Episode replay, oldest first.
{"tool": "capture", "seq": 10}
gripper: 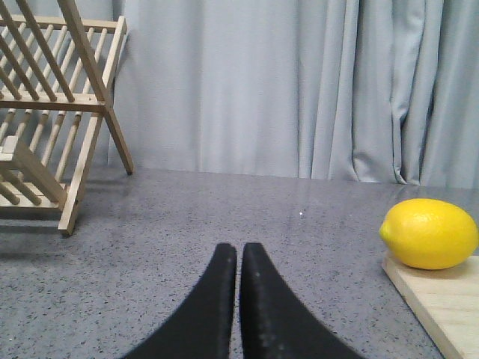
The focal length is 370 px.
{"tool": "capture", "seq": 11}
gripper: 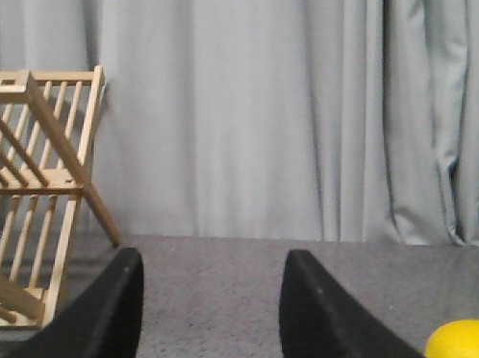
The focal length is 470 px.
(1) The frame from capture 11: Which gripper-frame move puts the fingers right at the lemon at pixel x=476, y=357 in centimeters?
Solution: right by 18.8, down by 18.8, forward by 16.6
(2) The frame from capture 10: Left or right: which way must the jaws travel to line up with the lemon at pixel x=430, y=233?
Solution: right
